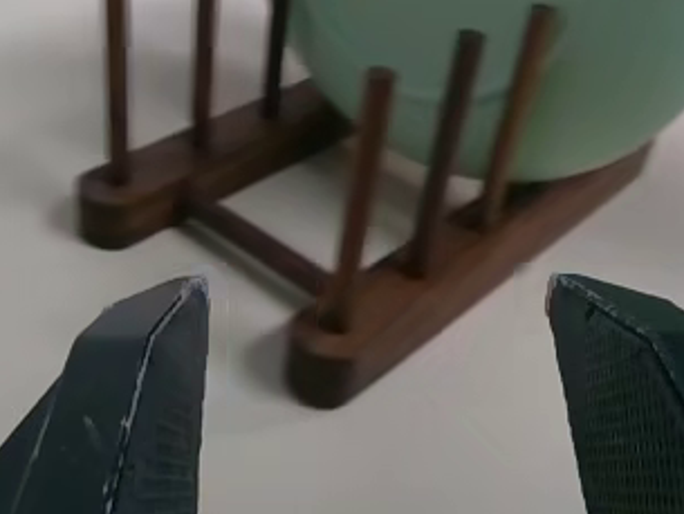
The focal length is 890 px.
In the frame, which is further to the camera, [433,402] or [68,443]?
[433,402]

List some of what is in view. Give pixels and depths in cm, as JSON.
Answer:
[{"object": "rack", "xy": [254, 171], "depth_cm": 32.3}]

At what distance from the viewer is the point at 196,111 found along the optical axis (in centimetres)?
29.8

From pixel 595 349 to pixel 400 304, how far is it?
162mm

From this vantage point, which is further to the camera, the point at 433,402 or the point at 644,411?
the point at 433,402

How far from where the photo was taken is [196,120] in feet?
0.988

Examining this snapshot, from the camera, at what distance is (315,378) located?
0.236 m

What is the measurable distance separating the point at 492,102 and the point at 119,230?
123mm

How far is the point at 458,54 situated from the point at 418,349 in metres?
0.086

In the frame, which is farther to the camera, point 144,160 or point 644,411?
point 144,160

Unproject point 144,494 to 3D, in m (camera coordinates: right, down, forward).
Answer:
(-0.015, 0.019, 0.069)

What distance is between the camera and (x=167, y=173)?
291mm

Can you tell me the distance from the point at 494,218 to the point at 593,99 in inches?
1.94

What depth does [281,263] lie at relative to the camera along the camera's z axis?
0.896 ft

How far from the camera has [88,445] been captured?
67mm

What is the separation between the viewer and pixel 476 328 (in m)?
0.277

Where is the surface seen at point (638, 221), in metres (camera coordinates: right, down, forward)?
(0.112, -0.014, 0.342)

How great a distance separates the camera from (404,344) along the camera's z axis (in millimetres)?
255
